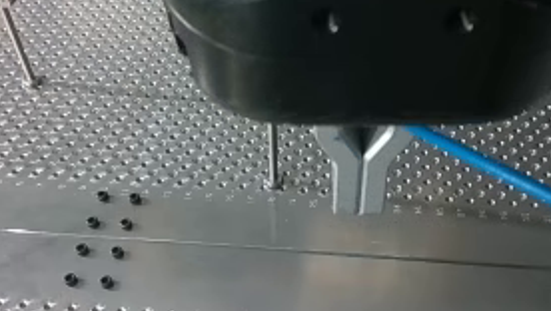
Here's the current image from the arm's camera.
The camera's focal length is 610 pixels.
(1) Can you tell if pixel column 166, row 38 is closer to the camera than pixel column 288, row 170? (Y/N)
Solution: N.
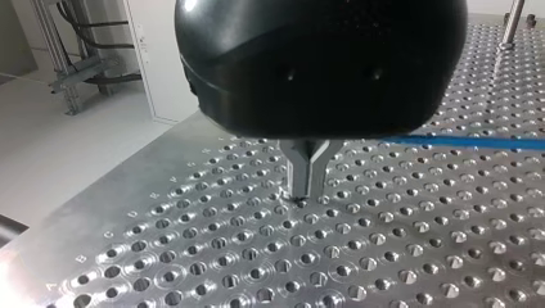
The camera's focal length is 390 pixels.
(2) Can you tell if the table at column 194, row 257 is closer to the camera than pixel column 25, row 207? (Y/N)
Solution: Y.
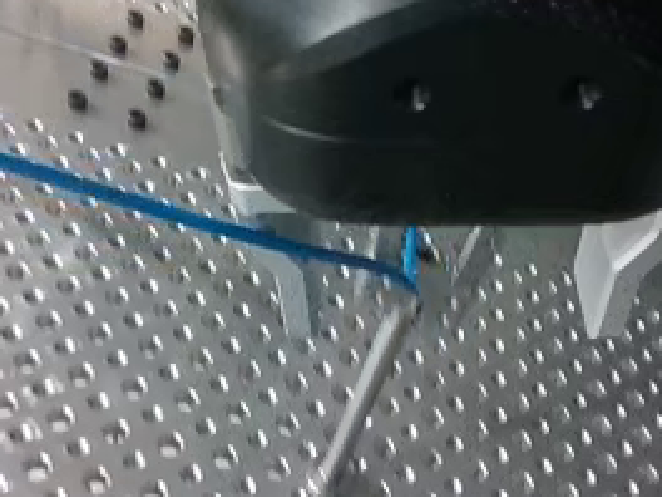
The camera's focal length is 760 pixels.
(3) Can you tell if the post at column 362, row 405 is closer to the camera than pixel column 179, row 244? (Y/N)
Solution: Y.
